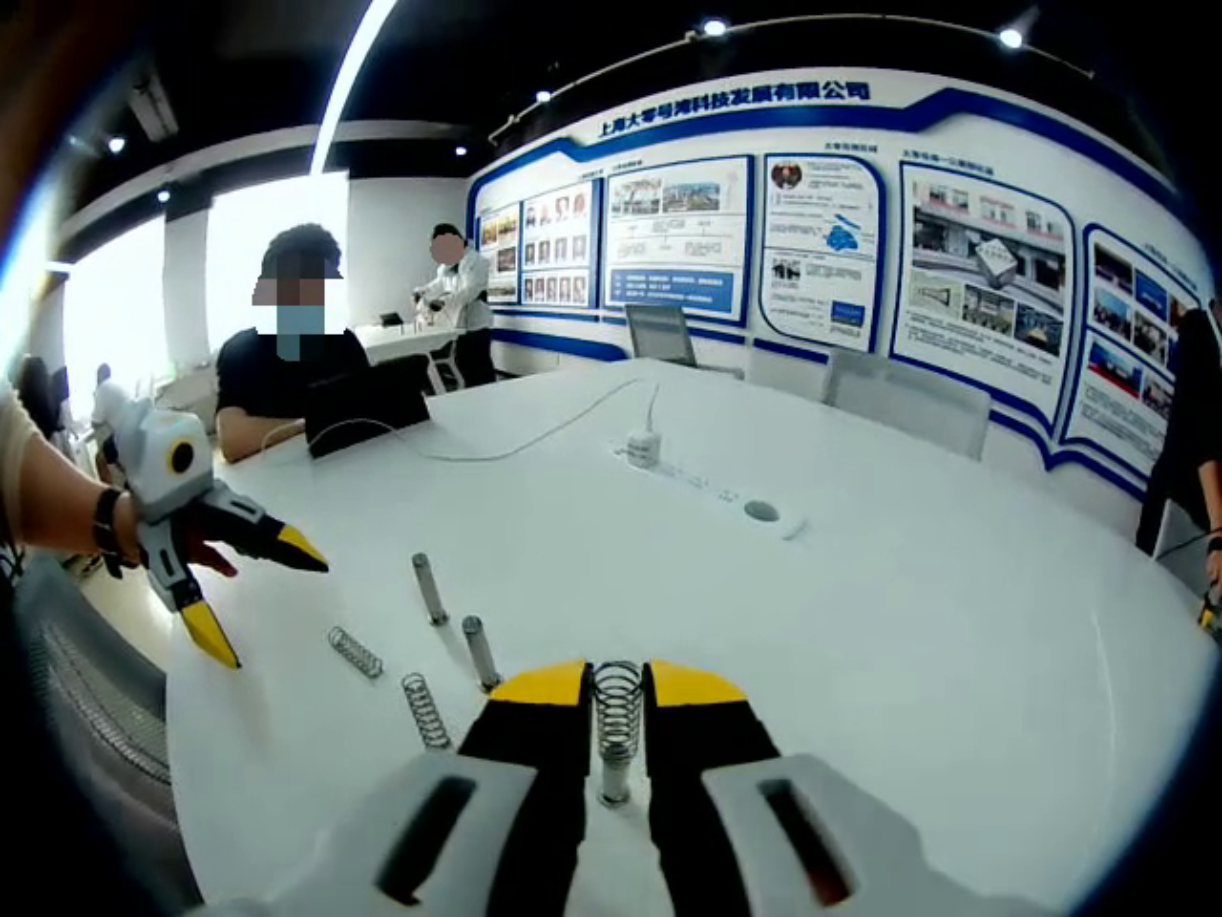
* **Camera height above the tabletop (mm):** 218
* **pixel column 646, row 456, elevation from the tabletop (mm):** 20
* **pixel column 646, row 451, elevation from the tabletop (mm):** 26
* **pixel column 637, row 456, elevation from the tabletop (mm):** 18
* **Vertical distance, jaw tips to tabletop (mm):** 107
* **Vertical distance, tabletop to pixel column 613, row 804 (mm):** 0
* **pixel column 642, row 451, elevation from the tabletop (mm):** 25
